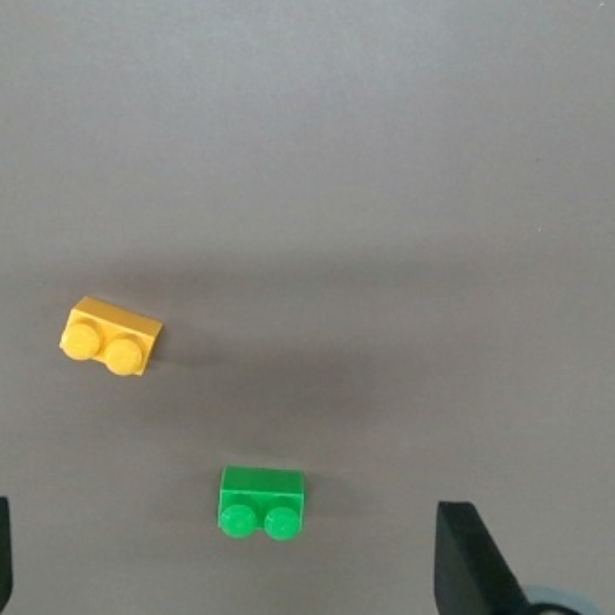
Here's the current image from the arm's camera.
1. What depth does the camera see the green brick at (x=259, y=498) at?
The green brick at (x=259, y=498) sits about 53 cm away.
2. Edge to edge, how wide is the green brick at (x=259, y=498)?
The green brick at (x=259, y=498): about 6 cm.
